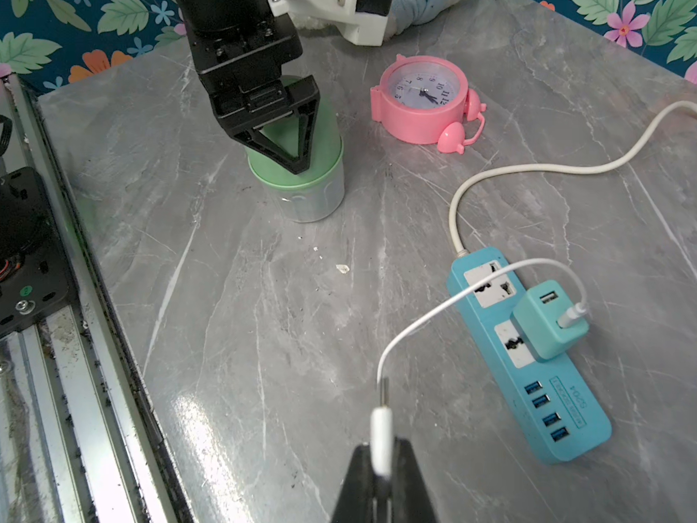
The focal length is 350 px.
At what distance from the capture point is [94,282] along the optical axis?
36.5 centimetres

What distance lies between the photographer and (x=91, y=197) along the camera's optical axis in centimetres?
42.6

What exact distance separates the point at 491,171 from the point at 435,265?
0.432 feet

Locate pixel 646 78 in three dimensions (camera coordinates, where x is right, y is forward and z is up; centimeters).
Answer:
(39.9, 43.7, 22.8)

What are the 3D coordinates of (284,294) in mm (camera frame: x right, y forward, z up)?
(-59, 337, -29)

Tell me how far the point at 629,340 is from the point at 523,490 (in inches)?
5.99

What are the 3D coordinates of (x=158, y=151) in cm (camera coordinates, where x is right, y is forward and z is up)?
(-23.5, 45.4, 12.9)

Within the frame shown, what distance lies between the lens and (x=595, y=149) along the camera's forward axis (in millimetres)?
387

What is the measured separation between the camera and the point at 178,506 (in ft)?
0.865

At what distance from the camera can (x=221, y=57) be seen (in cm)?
21.8

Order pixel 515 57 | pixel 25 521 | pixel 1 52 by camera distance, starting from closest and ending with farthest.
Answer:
pixel 25 521 < pixel 515 57 < pixel 1 52

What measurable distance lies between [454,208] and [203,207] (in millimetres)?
276

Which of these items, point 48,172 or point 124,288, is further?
point 48,172

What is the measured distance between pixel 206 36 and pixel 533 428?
0.326 m

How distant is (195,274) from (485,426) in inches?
11.63

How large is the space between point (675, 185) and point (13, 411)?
2.161ft

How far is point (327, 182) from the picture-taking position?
329 millimetres

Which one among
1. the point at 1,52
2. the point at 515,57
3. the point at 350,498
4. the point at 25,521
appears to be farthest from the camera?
the point at 1,52

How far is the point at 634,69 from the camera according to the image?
1.471 ft

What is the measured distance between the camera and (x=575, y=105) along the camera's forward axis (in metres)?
0.427

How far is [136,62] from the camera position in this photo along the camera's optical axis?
55.9cm

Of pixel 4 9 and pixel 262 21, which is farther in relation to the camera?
pixel 4 9

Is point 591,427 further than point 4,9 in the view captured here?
No
